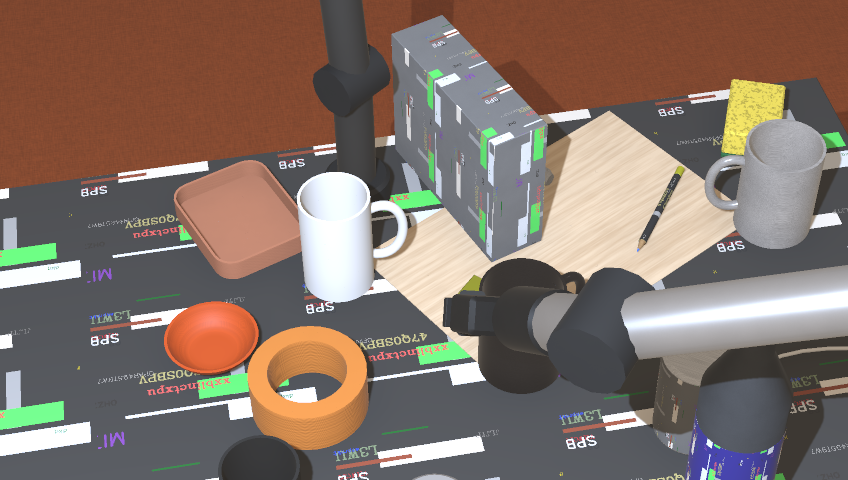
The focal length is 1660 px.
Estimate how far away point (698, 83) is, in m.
2.839
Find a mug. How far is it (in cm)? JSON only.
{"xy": [341, 242], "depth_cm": 163.0}
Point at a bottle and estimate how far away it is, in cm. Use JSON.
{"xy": [740, 417], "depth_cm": 134.1}
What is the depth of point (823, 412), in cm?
158.6
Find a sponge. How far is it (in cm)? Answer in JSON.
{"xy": [749, 112], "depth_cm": 182.9}
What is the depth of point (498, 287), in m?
1.604
